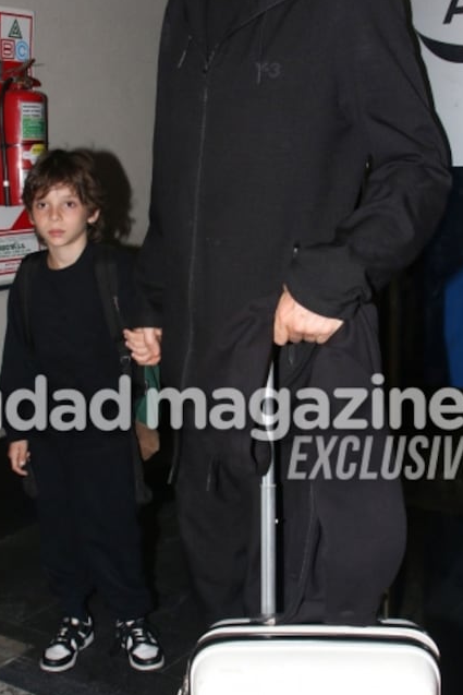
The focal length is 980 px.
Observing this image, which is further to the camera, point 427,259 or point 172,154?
point 427,259

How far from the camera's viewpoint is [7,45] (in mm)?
3302

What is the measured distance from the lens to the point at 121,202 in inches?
157

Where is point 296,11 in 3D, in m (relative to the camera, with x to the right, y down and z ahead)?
(0.11, -0.55, 1.62)

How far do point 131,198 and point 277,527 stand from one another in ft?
8.28

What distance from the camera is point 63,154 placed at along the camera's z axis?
261 centimetres

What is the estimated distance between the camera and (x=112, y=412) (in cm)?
260

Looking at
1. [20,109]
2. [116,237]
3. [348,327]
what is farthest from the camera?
[116,237]

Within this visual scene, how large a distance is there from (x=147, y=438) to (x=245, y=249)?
1.07m

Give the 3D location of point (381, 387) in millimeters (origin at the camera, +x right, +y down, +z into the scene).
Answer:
(251, 67, 1651)

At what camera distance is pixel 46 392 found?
102 inches

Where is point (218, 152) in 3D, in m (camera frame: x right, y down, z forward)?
(-0.02, -0.33, 1.68)

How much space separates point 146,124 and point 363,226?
2.67 m

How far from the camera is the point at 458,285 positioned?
2918 mm

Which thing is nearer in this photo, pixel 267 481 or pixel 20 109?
pixel 267 481

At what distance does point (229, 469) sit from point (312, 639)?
0.38 m

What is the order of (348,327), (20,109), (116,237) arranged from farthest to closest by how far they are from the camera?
1. (116,237)
2. (20,109)
3. (348,327)

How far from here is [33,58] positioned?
341 centimetres

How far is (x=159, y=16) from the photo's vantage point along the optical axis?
4027 millimetres

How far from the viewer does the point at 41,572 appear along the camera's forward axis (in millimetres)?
3251

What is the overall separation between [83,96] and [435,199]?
2424mm

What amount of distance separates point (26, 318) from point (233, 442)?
1.11 meters

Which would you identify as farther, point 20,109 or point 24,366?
point 20,109
